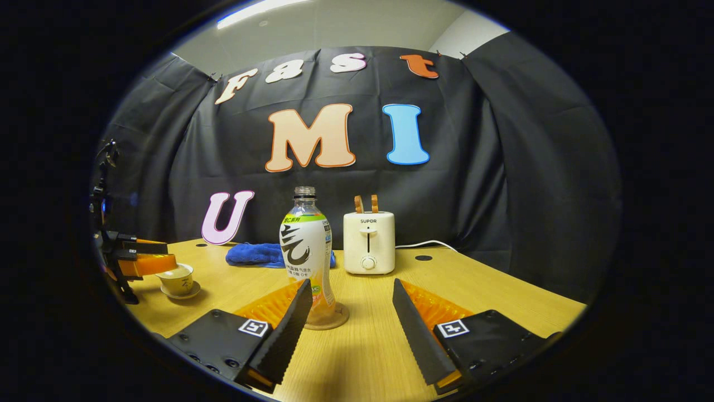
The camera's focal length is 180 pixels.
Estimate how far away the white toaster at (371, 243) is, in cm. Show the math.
Real size ≈ 12.1 cm
Opposite edges: (343, 243), (394, 243)
Size in pixels = 394 − 343 = 51 px
Depth = focal length × real size / size in pixels = 180 × 12.1 / 51 = 42.7 cm
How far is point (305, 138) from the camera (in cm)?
68.2
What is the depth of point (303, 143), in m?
0.682
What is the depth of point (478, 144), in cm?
57.1
